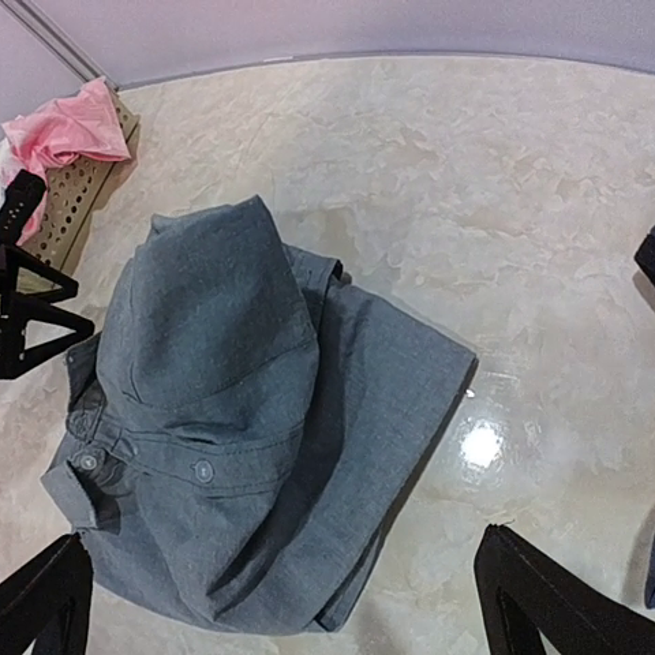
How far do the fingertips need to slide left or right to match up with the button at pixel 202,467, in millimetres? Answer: Lining my fingers up with the button at pixel 202,467 takes a sideways move of 40 millimetres left.
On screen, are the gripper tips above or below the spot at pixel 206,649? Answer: The gripper tips appear above the spot at pixel 206,649 in the image.
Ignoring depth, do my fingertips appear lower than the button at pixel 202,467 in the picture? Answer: Yes.
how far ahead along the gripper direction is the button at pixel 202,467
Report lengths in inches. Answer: Only counting the approach direction, the button at pixel 202,467 is forward of the fingertip plane by 4.6 inches.
